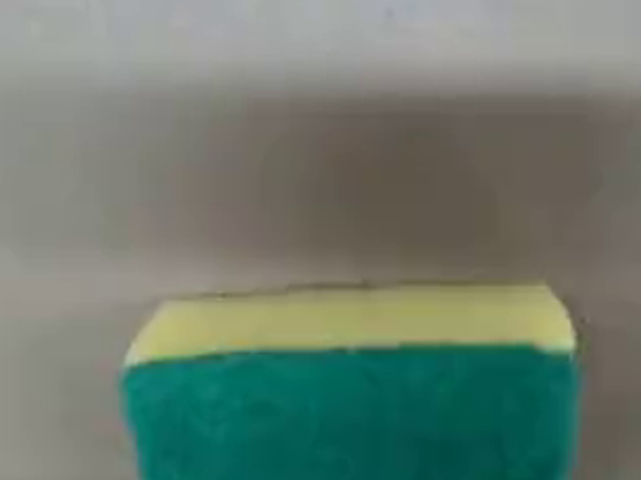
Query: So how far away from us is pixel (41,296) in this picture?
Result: 16.2 centimetres
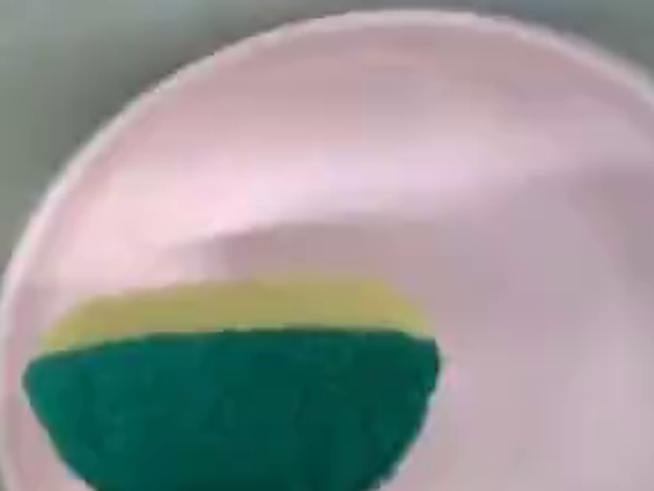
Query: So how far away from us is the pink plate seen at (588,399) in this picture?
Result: 23.4 centimetres
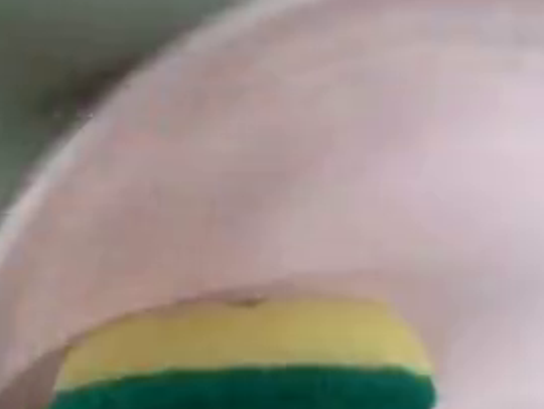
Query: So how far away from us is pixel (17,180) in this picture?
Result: 14.5 centimetres
